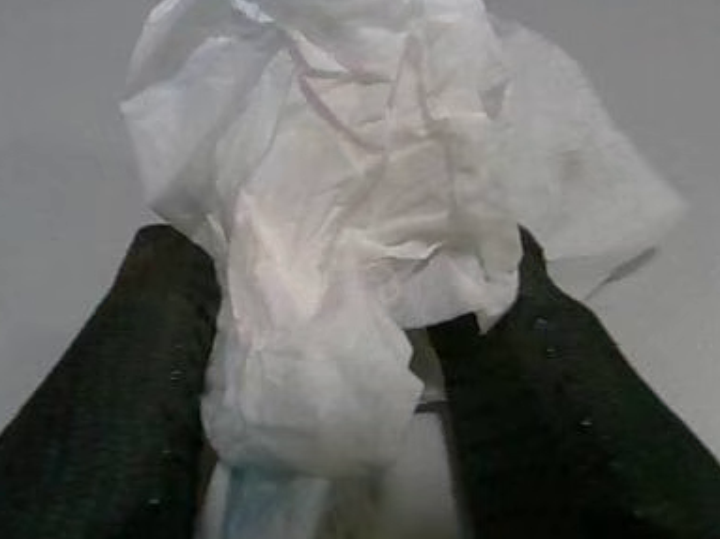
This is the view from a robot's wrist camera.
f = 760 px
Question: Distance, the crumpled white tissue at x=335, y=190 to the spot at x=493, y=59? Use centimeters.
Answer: About 2.5 cm

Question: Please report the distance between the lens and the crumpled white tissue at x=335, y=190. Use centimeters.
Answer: About 7.9 cm

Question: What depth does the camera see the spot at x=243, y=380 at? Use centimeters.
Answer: About 6.7 cm

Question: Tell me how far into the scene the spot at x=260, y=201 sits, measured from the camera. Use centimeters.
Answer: About 7.8 cm

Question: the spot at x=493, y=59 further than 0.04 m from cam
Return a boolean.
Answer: True

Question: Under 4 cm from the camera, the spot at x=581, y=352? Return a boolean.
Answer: False

